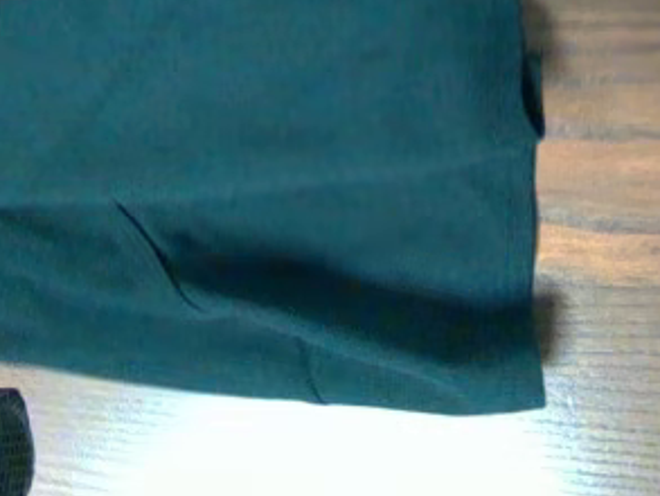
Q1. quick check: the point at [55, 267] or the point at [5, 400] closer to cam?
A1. the point at [5, 400]

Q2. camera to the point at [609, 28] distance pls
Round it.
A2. 22 cm

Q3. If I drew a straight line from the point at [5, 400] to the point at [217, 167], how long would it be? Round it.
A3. 17 cm

